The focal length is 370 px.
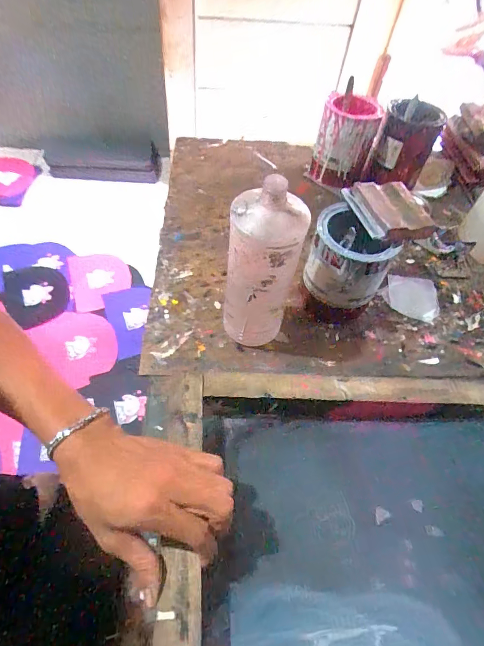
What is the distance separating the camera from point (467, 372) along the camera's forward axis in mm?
524

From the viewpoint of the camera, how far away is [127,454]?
296mm

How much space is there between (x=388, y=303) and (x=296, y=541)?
38.5cm

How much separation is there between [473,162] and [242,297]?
2.081 feet

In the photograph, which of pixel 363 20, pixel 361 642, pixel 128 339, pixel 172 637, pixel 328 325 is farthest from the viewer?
pixel 363 20

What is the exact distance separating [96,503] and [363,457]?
26.7 centimetres

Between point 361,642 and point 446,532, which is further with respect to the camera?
point 446,532

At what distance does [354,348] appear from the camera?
0.539m

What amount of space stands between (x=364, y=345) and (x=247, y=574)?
338mm

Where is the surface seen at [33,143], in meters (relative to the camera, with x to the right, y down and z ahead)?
(-0.990, -0.852, 1.766)

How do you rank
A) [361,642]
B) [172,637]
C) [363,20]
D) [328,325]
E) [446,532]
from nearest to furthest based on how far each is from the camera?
[172,637] → [361,642] → [446,532] → [328,325] → [363,20]

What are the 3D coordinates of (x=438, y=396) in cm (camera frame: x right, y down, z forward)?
(22.4, 8.3, 42.4)

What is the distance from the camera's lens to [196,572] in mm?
280

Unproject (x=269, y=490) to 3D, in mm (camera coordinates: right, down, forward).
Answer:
(27, 163, 362)

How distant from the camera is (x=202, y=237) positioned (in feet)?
2.148

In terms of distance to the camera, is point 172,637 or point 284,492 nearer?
point 172,637

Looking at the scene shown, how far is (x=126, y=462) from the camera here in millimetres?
292

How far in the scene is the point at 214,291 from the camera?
57.8 cm

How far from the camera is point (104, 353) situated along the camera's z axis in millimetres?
1262

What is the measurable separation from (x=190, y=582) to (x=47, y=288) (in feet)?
4.286

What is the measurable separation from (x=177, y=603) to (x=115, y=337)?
1107mm

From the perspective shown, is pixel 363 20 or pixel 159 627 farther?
pixel 363 20

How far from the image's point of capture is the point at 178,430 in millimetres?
341
